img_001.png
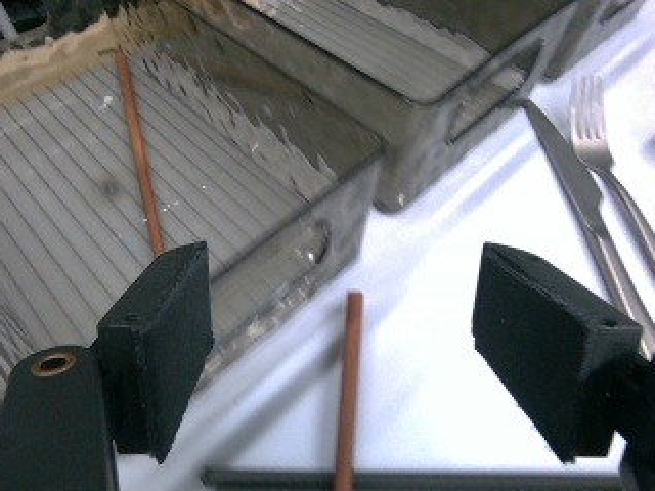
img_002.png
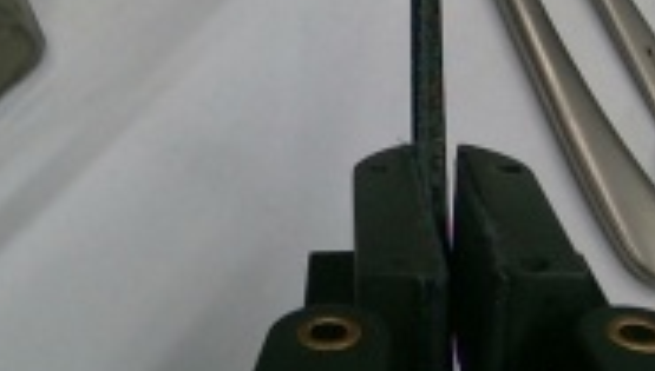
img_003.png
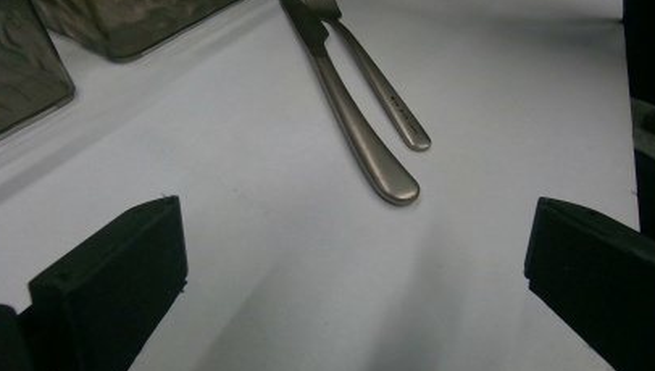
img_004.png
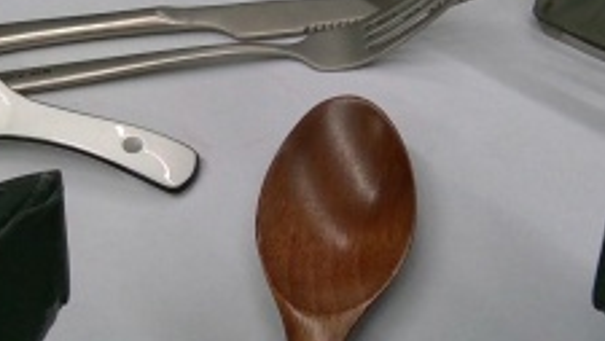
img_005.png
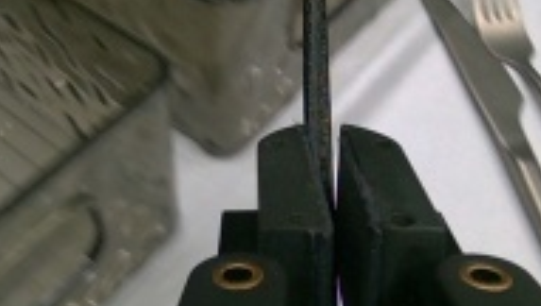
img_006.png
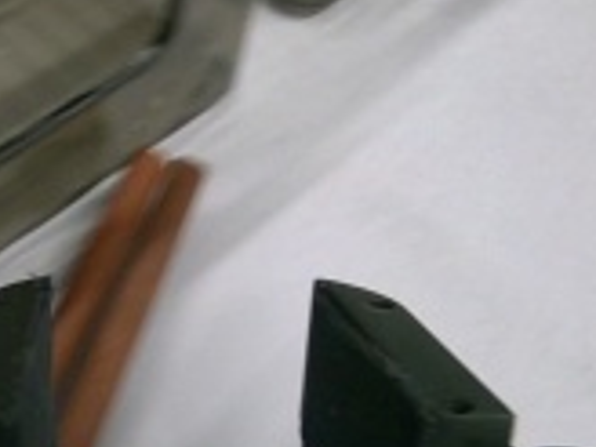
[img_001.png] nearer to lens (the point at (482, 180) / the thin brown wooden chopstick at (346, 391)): the thin brown wooden chopstick at (346, 391)
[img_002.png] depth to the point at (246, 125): 20 cm
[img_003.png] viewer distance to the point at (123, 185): 14 cm
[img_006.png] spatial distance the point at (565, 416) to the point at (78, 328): 10 cm
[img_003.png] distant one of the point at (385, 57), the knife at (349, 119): the point at (385, 57)
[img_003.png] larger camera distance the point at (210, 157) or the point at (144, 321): the point at (210, 157)
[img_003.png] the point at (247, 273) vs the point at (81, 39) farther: the point at (81, 39)
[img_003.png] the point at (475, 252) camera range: 14 cm
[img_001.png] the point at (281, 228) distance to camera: 15 cm
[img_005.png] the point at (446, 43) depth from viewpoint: 28 cm
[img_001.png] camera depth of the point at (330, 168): 21 cm
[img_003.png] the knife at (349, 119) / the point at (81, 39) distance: 16 cm
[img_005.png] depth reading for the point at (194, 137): 23 cm
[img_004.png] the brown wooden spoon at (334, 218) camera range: 15 cm
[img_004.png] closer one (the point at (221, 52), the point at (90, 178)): the point at (90, 178)
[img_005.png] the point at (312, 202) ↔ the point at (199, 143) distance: 16 cm
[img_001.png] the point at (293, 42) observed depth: 22 cm
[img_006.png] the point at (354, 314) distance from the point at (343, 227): 10 cm
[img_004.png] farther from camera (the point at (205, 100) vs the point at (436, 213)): the point at (205, 100)
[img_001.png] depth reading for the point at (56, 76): 30 cm
